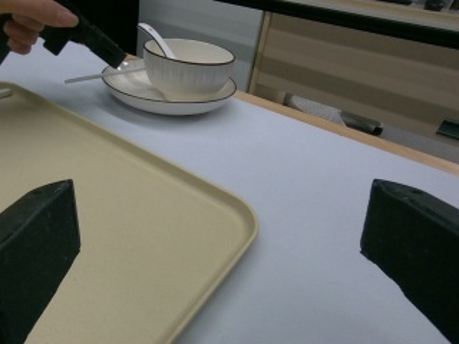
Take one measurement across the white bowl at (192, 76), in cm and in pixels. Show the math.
Real span ~ 10.3 cm
Edge pixels: (145, 63), (230, 73)
Apparent span = sqrt((230 - 145)**2 + (73 - 63)**2) = 86 px
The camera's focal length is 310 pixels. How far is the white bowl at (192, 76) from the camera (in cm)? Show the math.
Depth = focal length * real span / apparent span = 310 * 10.3 / 86 = 37.1 cm
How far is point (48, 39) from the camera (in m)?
0.332
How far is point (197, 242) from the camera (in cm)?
21.8
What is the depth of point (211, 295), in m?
0.178
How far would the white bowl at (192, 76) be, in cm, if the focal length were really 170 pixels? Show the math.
Depth = focal length * real span / apparent span = 170 * 10.3 / 86 = 20.4 cm
